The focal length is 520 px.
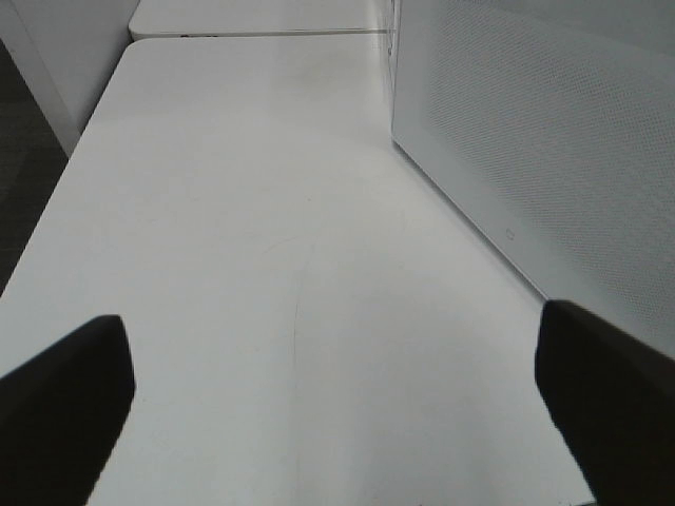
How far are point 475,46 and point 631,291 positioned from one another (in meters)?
0.197

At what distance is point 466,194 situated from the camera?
0.463 metres

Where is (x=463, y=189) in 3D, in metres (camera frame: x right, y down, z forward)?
(0.114, -0.036, 0.464)

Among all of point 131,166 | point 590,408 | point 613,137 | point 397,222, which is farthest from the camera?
point 131,166

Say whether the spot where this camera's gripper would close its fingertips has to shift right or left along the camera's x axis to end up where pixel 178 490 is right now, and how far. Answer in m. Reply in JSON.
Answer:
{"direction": "left", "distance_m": 0.100}

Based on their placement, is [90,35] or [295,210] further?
[90,35]

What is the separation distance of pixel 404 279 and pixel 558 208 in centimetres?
13.7

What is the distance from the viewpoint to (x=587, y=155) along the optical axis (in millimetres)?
320

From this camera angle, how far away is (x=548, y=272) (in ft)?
1.313

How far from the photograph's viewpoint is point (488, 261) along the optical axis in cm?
44.9

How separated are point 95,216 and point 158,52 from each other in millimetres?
305

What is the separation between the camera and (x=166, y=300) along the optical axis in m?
0.435

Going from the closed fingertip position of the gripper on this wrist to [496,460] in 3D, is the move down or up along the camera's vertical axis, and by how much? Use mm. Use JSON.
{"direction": "down", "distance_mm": 118}

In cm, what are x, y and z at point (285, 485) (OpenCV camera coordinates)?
(-3.2, 16.4, 33.6)

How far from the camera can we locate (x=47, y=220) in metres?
0.504

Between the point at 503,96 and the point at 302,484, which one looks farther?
the point at 503,96

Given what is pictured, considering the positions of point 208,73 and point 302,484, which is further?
point 208,73

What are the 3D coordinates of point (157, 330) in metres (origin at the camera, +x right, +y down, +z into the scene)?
(-0.142, 0.080, 0.417)

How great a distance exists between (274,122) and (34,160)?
1352 mm

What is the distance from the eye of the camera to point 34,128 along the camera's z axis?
1744mm

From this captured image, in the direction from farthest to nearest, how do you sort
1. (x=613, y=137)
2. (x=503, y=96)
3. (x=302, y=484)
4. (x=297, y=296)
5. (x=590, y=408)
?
(x=297, y=296), (x=503, y=96), (x=302, y=484), (x=613, y=137), (x=590, y=408)

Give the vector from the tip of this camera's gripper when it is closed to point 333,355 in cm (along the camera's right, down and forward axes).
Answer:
(-0.1, 6.4, 27.5)

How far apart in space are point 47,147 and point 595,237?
1.736 meters

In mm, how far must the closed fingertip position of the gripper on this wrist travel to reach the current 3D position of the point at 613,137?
252

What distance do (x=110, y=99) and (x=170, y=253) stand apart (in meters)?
0.276

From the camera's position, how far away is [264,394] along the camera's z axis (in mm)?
377

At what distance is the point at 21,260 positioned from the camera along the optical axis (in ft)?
1.546
